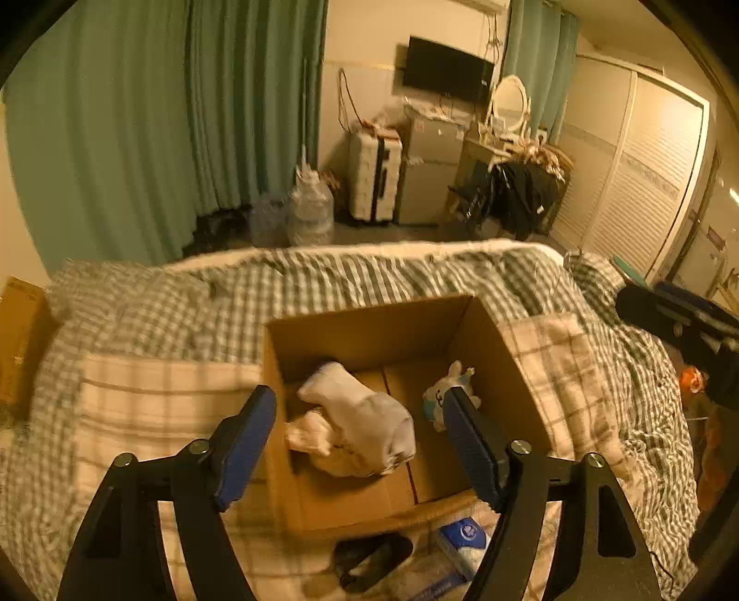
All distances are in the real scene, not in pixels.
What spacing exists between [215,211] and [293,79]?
3.754 feet

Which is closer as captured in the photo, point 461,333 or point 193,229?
point 461,333

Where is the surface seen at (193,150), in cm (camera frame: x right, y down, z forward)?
(-115.0, -115.9, 148.7)

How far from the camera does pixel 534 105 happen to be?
1.58 m

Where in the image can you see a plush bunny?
[445, 395]

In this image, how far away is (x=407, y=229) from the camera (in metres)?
1.91

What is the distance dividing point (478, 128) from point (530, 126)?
654 millimetres

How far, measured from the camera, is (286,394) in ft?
0.99

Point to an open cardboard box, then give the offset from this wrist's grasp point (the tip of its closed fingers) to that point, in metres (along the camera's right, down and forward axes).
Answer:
(503, 351), offset (0.135, -0.002, 0.110)

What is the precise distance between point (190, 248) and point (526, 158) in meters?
1.99

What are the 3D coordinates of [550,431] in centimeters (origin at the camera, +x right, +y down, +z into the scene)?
(23.2, 13.9, 26.7)

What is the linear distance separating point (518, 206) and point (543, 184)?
0.637 feet

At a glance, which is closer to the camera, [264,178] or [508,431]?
[508,431]

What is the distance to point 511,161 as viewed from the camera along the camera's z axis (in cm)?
112.5

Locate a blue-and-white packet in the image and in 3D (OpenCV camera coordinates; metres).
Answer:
[464,538], at (0.098, 0.205, 0.189)

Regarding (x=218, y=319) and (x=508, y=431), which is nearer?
(x=508, y=431)

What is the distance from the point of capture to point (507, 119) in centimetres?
169.3

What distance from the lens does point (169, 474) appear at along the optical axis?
0.203ft

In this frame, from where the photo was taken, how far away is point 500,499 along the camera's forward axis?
0.202 ft

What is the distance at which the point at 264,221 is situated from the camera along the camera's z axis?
1.62 meters

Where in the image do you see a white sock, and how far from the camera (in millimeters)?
(364, 421), 226 millimeters
